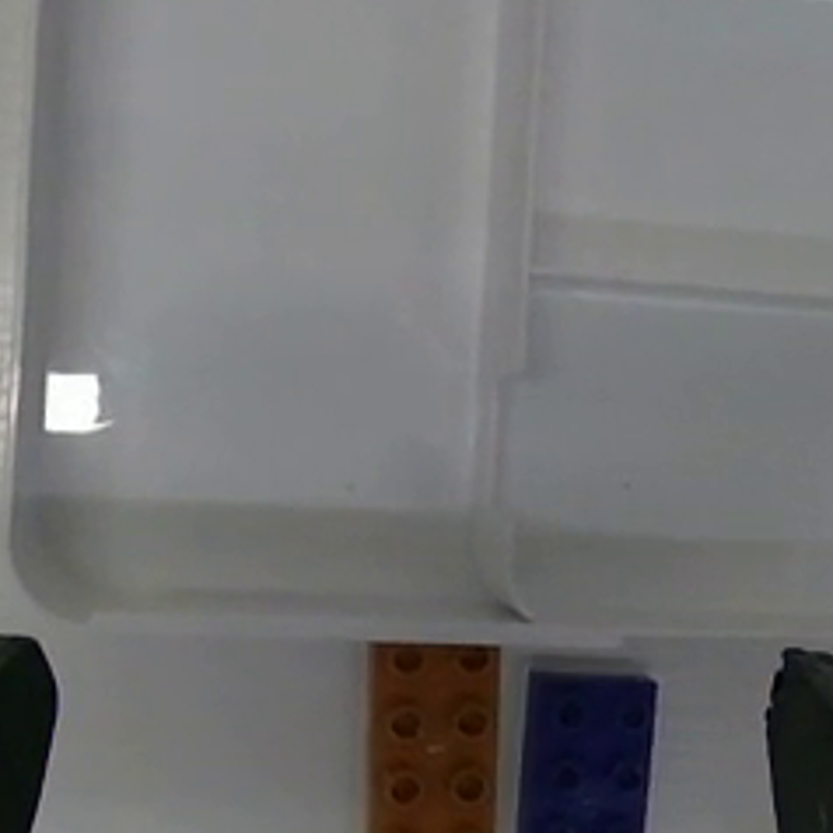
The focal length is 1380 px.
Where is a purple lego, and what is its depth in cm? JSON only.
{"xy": [582, 785], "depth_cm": 34.5}
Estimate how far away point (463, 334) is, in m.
0.335
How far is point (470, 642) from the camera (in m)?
0.334
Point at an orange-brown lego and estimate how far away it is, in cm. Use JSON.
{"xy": [435, 698], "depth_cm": 33.6}
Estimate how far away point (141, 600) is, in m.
0.325
